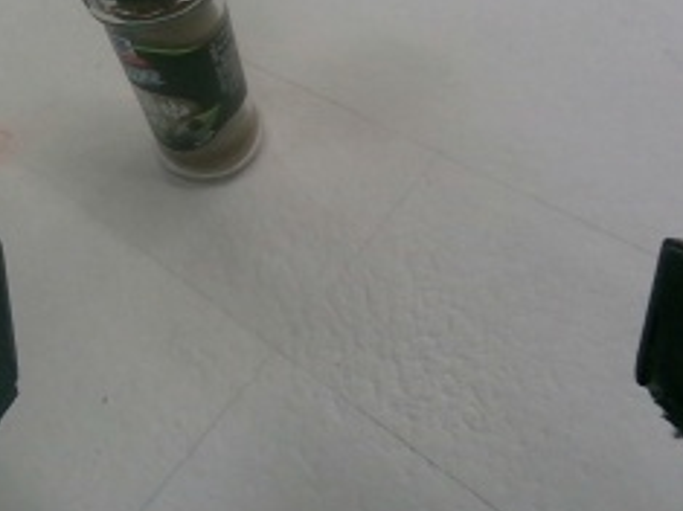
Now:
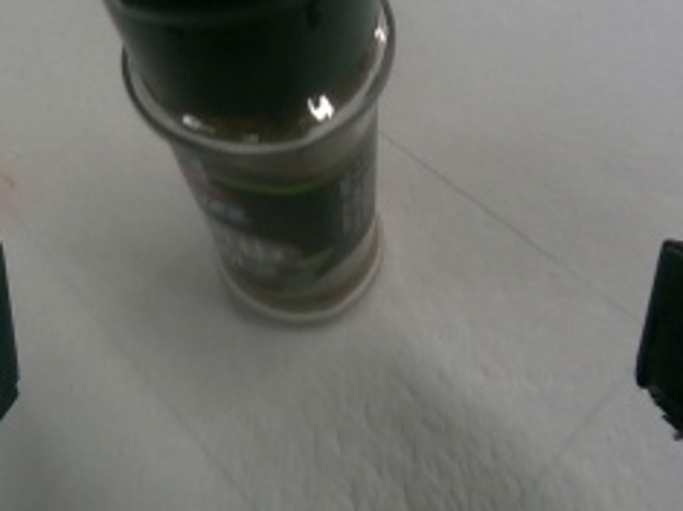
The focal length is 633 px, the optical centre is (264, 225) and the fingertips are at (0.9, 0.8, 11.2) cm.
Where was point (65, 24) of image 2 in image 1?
[33, 33]
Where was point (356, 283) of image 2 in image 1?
[245, 147]
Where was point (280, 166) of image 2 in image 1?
[171, 33]
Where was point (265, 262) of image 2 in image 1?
[180, 119]
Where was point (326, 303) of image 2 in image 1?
[228, 163]
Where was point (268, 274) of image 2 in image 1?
[183, 131]
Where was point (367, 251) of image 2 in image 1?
[248, 122]
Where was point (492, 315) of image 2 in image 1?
[337, 158]
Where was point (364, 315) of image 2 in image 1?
[256, 171]
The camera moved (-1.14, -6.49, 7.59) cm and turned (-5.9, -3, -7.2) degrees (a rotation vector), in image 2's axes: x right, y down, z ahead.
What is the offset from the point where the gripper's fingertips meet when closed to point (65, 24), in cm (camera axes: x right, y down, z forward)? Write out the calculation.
Same point in image 1: (33, 33)
Lens distortion: small
With the camera's turn undone = (33, 33) rotated by (5.9, 3, 7.2) degrees = (92, -63)
Disparity in y = -63 − 24 = -87 px
Pixels from centre = -63 − 225 = -288 px
Depth = (focal length × move down − pixels from centre × move ahead) / disparity = (633 × (-6.49) − (-288) × 7.59) / (-87) = (-4108.17 − (-2185.92)) / (-87) = -1922.25 / (-87) = 22.1 cm
Right of the camera = (x − centre x) × depth / focal length = (65 − 264) × 22.1 / 633 = -6.9 cm
Down from the camera = (y − centre y) × depth / focal length = (24 − 225) × 22.1 / 633 = -7.0 cm
From the fingertips = (right, down, depth) − fingertips = (-6.9, -7.0, 22.1) − (0.9, 0.8, 11.2) = (-7.8, -7.8, 10.9) cm
Between the fingers? no
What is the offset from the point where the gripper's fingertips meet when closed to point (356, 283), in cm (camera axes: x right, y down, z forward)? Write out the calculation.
Same point in image 1: (245, 147)
Lens distortion: small
With the camera's turn undone = (245, 147) rotated by (5.9, 3, 7.2) degrees = (292, 80)
Disparity in y = 80 − 283 = -203 px
Pixels from centre = 80 − 225 = -145 px
Depth = (focal length × move down − pixels from centre × move ahead) / disparity = (633 × (-6.49) − (-145) × 7.59) / (-203) = (-4108.17 − (-1100.55)) / (-203) = -3007.62 / (-203) = 14.8 cm
Right of the camera = (x − centre x) × depth / focal length = (356 − 264) × 14.8 / 633 = 2.2 cm
Down from the camera = (y − centre y) × depth / focal length = (283 − 225) × 14.8 / 633 = 1.4 cm
From the fingertips = (right, down, depth) − fingertips = (2.2, 1.4, 14.8) − (0.9, 0.8, 11.2) = (1.3, 0.6, 3.6) cm
Between the fingers? no
